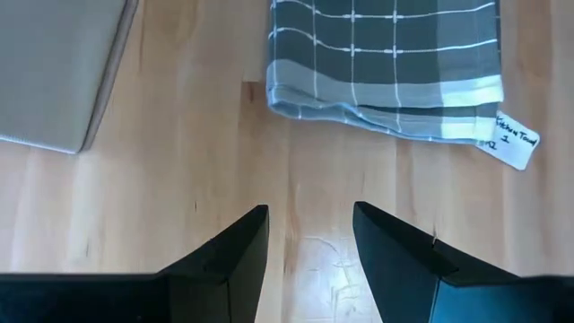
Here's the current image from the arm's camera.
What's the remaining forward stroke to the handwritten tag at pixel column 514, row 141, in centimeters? 13.4
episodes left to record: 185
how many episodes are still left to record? There are 185 episodes left to record.
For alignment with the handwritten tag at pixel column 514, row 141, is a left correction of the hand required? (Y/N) N
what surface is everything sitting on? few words a light wooden tabletop
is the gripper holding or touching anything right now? No, the jaws are open with nothing between them.
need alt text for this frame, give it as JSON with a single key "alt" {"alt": "Open black gripper jaws over a wooden surface, with a folded checked cloth and a flat grey object nearby"}
